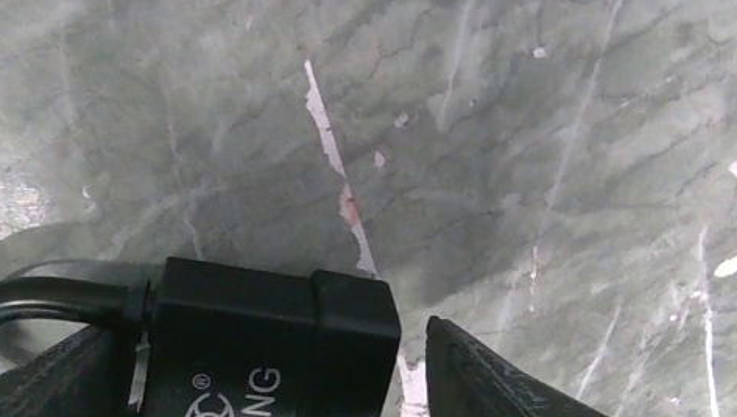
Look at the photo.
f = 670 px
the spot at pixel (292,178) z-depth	136 millimeters
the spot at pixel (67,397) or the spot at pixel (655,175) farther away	the spot at pixel (655,175)
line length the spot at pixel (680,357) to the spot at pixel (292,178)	121 millimeters
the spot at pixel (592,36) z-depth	135 millimeters
